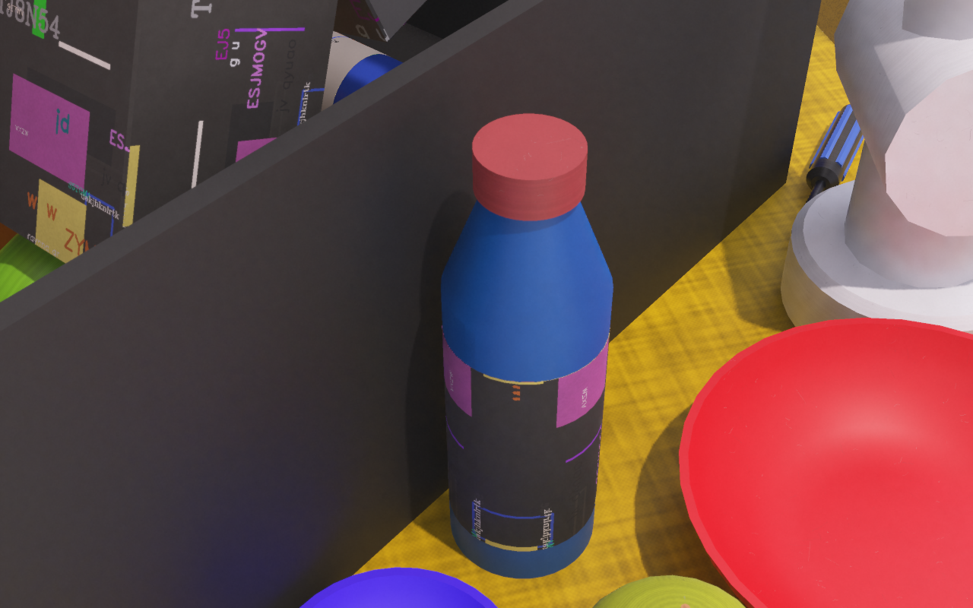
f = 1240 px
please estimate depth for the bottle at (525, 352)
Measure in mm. Measured from the camera, the bottle at (525, 352) is 338 mm away.
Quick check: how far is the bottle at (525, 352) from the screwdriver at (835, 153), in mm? The estimated distance from the screwdriver at (835, 153) to the bottle at (525, 352) is 277 mm.
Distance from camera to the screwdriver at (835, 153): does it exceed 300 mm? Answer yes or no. yes
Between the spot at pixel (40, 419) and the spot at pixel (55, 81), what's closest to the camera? The nearer to the camera, of the spot at pixel (40, 419) and the spot at pixel (55, 81), is the spot at pixel (40, 419).
